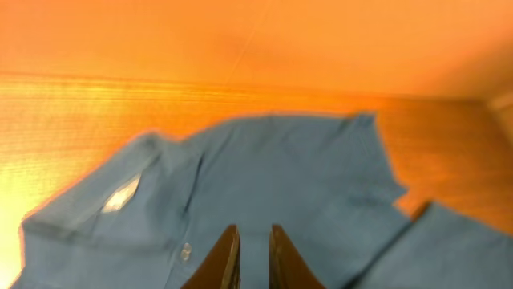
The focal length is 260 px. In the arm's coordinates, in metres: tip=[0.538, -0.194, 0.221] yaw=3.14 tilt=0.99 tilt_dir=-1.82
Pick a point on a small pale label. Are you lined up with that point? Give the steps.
Small pale label: pixel (120, 195)
Going straight down, the gripper lands at: (181, 267)
Offset right in the image ~ -0.077 m
Offset up in the image ~ 0.071 m
Image right, in the arm's axes = (cos(yaw), sin(yaw)) = (cos(3.14), sin(3.14)) = (-1.000, 0.002)
Image up, in the arm's axes = (-sin(yaw), cos(yaw)) = (-0.002, -1.000)
Move = offset right * image right + offset up * image up = -0.077 * (-1.000, 0.002) + 0.071 * (-0.002, -1.000) = (0.077, -0.071) m
Target = tip + move = (0.538, -0.194) + (0.077, -0.071) = (0.615, -0.265) m
Length of the move = sqrt(0.077**2 + (-0.071)**2) = 0.105 m
Lined up (within 0.02 m)? 0.105 >= 0.02, so no
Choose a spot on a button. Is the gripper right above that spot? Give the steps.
Button: pixel (186, 250)
Going straight down, the gripper lands at: (181, 267)
Offset right in the image ~ 0.003 m
Offset up in the image ~ 0.017 m
Image right, in the arm's axes = (cos(yaw), sin(yaw)) = (cos(3.14), sin(3.14)) = (-1.000, 0.002)
Image up, in the arm's axes = (-sin(yaw), cos(yaw)) = (-0.002, -1.000)
Move = offset right * image right + offset up * image up = 0.003 * (-1.000, 0.002) + 0.017 * (-0.002, -1.000) = (-0.003, -0.017) m
Target = tip + move = (0.538, -0.194) + (-0.003, -0.017) = (0.535, -0.211) m
Length of the move = sqrt((-0.003)**2 + (-0.017)**2) = 0.017 m
Lined up (within 0.02 m)? 0.017 < 0.02, so yes
